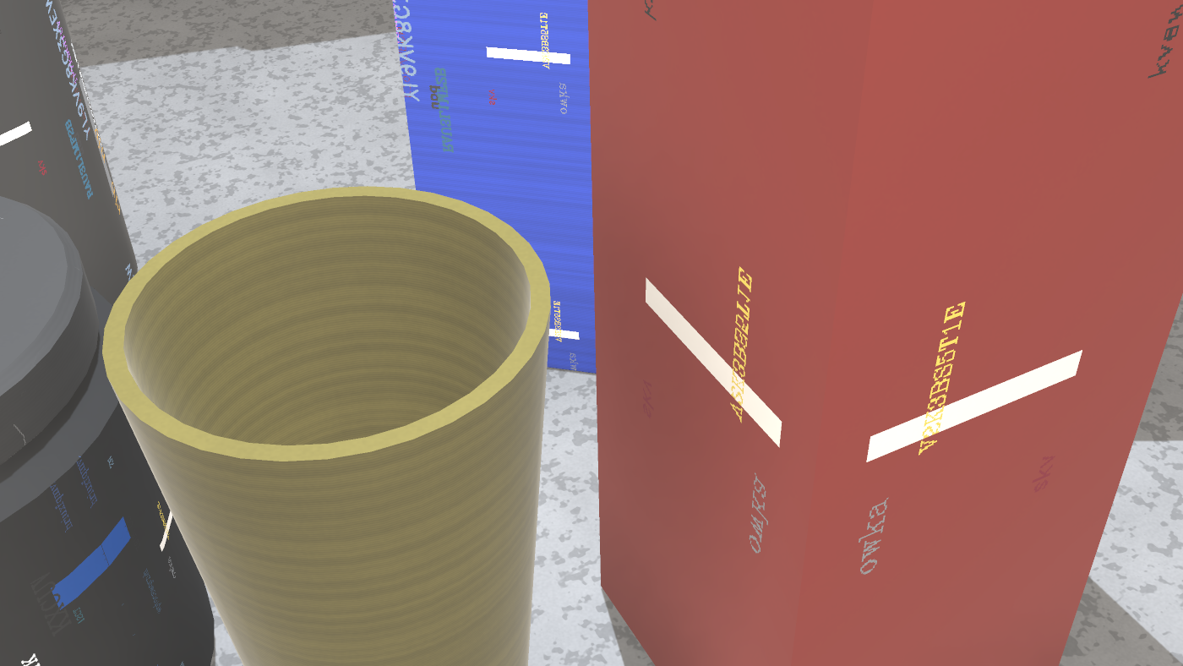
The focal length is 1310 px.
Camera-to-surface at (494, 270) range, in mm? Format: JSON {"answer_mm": 216}
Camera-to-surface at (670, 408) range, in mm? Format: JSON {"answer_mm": 229}
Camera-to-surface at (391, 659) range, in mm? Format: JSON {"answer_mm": 207}
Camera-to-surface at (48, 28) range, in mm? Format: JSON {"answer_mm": 326}
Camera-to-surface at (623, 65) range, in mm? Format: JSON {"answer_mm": 204}
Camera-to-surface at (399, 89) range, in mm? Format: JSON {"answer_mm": 483}
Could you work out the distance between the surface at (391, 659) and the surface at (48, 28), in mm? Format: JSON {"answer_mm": 203}
